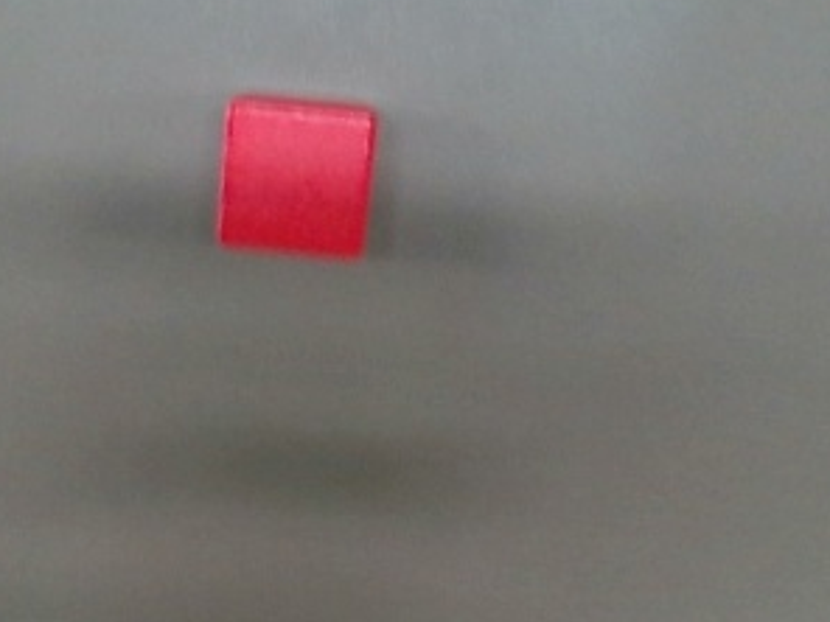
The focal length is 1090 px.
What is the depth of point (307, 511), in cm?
44.3
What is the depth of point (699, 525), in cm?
43.6
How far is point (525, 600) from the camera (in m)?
0.449
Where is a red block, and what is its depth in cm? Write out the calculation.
Pixel: (298, 155)
Endpoints: (224, 169), (372, 183)
Apparent size = √((372 − 224)² + (183 − 169)²) = 149 px
Physical size ≈ 4.9 cm
Depth = focal length × physical size / apparent size = 1090 × 4.9 / 149 = 35.8 cm
